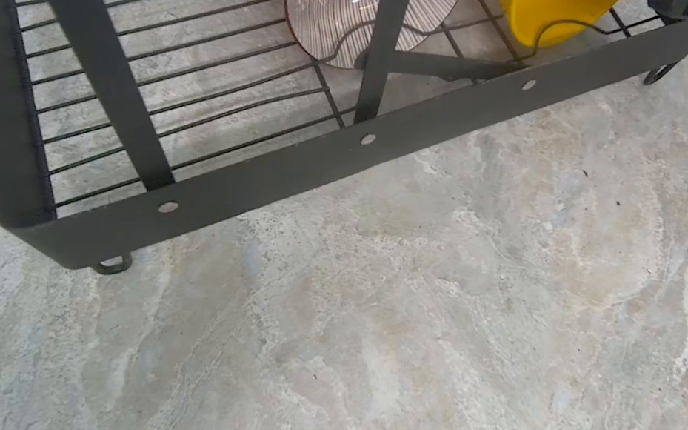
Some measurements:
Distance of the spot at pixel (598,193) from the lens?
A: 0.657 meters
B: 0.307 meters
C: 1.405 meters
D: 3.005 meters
B
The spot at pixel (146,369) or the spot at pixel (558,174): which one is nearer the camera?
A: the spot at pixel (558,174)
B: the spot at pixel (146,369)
B
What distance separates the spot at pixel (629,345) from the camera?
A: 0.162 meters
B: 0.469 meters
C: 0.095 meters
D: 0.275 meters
D
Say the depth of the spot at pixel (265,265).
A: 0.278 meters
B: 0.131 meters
A
